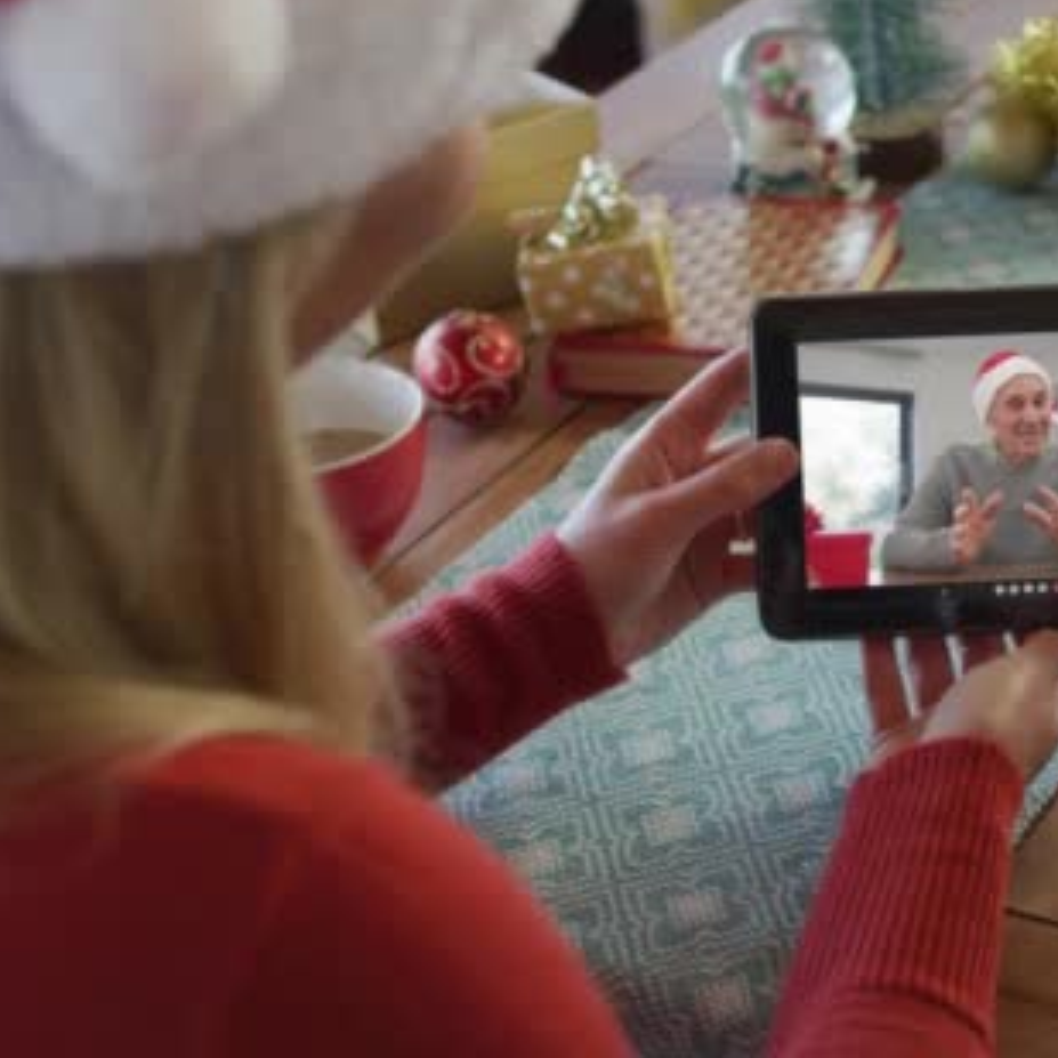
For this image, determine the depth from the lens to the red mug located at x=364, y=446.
1.56m

